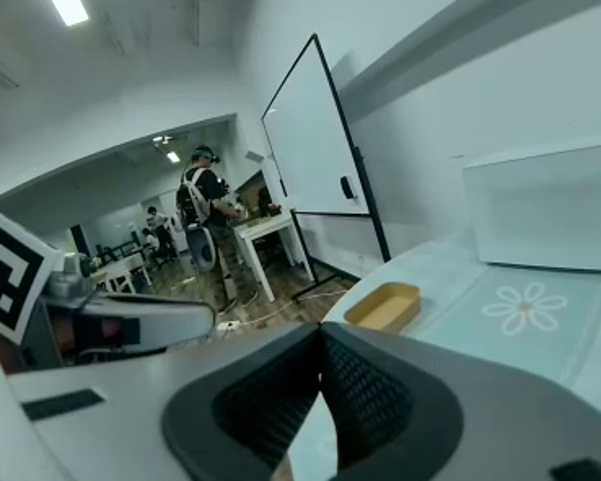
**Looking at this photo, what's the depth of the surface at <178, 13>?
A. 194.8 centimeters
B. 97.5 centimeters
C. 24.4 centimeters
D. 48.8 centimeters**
A.

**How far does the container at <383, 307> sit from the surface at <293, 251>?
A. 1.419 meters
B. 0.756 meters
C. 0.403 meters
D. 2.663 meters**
D.

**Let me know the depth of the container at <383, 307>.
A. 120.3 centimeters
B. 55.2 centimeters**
B.

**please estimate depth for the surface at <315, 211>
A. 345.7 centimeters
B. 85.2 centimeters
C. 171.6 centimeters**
C.

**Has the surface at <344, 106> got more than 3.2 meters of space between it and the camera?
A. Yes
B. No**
B.

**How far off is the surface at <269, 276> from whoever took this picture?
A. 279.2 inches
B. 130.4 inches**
B.

